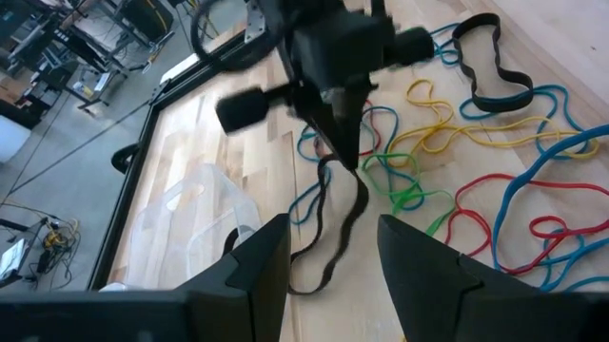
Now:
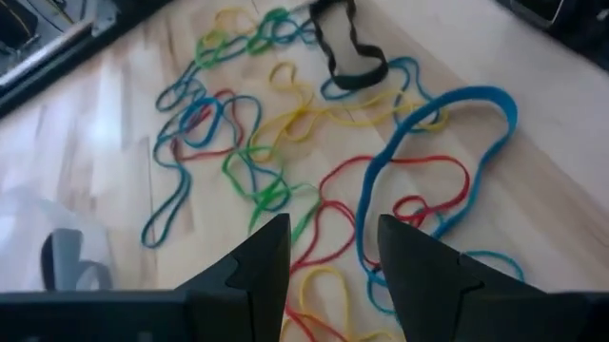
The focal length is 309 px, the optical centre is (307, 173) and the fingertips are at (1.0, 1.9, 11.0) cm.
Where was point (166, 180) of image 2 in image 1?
[309, 170]
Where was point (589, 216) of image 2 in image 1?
out of view
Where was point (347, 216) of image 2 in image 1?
[481, 224]
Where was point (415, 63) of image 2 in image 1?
[564, 91]
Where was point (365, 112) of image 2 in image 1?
[505, 134]
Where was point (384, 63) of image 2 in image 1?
[531, 90]
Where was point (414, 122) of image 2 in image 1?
[559, 150]
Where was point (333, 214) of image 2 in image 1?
[466, 220]
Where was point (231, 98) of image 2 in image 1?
[369, 107]
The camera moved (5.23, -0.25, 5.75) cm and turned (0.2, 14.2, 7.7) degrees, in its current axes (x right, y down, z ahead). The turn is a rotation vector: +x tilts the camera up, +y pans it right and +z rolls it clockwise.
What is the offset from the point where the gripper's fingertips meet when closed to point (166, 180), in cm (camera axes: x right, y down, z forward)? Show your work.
In image 1: (309, 170)
Lens distortion: small
With the camera's turn undone = (309, 170) rotated by (-0.2, -14.2, -7.7) degrees = (231, 176)
Disparity in x = 231 - 166 = 65 px
Pixels from centre = 231 - 307 = -76 px
Depth = (focal length × move right - pixels from centre × move ahead) / disparity = (309 × 5.23 - (-76) × 5.75) / 65 = (1616.07 - (-437)) / 65 = 2053.07 / 65 = 31.6 cm
Right of the camera = (x - centre x) × depth / focal length = (166 - 307) × 31.6 / 309 = -14.4 cm
Down from the camera = (y - centre y) × depth / focal length = (180 - 173) × 31.6 / 309 = 0.7 cm
From the fingertips = (right, down, depth) - fingertips = (-14.4, 0.7, 31.6) - (1.0, 1.9, 11.0) = (-15.4, -1.2, 20.6) cm
Would the fingertips close on that exact spot? no
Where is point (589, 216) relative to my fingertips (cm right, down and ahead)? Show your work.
In image 1: out of view, so can't triangulate
Depth by eye ≈ 16.6 cm
Right of the camera ≈ 15.4 cm
Down from the camera ≈ 2.3 cm
From the fingertips = (right, down, depth) - fingertips = (15.4, 2.3, 16.6) - (1.0, 1.9, 11.0) = (14.4, 0.4, 5.6) cm
Would the fingertips close on that exact spot? no
